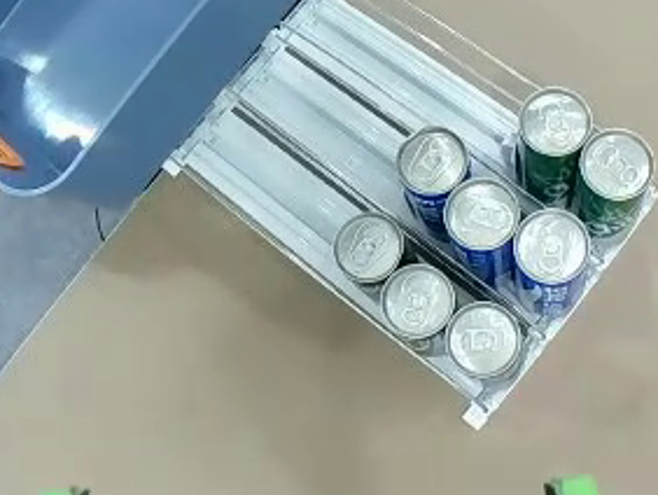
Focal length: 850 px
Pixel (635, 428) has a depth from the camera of 63.8 centimetres.
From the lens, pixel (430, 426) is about 67.4 centimetres away.
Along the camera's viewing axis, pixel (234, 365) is 72.2 centimetres out.
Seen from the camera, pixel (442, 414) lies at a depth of 67.5 centimetres.
